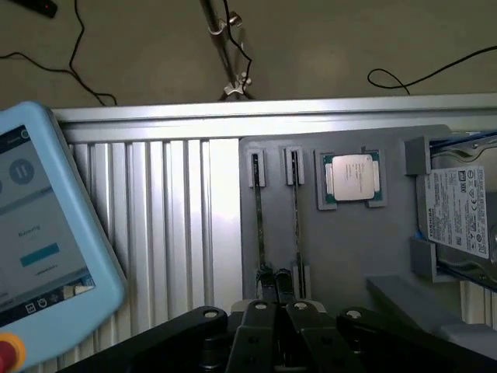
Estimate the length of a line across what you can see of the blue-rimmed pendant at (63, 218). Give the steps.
Real size ≈ 20.6 cm
Opposite edges: (63, 134), (63, 353)
Size in the image = 353 − 134 = 219 px
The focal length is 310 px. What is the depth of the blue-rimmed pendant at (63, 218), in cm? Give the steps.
Depth = focal length × real size ÷ size in the image = 310 × 20.6 ÷ 219 = 29.2 cm
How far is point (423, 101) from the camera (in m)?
0.302
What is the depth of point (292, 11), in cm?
118.9
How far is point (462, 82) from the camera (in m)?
1.164
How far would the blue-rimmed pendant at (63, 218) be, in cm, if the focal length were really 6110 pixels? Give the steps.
Depth = focal length × real size ÷ size in the image = 6110 × 20.6 ÷ 219 = 574.7 cm
